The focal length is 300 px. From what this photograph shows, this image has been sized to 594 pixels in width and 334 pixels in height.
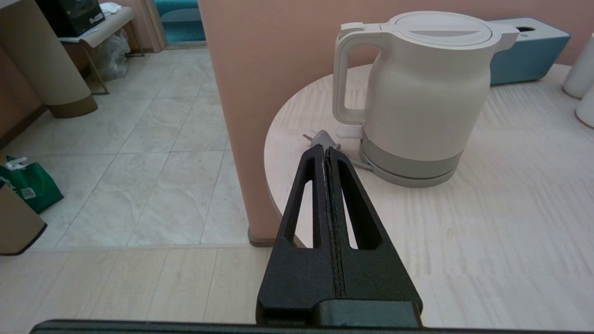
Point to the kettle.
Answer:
(418,93)

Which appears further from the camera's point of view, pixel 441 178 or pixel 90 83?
pixel 90 83

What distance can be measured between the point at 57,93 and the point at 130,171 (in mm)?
773

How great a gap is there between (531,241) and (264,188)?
2.516 ft

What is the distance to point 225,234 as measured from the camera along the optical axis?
49.49 inches

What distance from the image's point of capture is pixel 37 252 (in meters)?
1.235

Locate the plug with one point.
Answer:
[320,138]

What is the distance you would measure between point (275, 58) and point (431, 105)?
46.4 cm

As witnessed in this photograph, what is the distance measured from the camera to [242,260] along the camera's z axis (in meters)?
1.172

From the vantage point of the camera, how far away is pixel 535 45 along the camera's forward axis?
0.555m

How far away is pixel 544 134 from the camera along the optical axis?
492mm

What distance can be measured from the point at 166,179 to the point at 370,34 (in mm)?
1387

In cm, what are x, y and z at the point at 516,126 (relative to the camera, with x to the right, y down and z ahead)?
(36.8, -7.2, 50.8)

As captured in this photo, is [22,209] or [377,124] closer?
[377,124]

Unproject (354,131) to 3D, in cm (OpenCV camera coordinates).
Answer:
(8.9, -5.9, 47.9)

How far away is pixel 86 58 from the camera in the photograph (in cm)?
201.1

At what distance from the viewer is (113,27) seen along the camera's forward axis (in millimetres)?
2073

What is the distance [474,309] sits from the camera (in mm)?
288
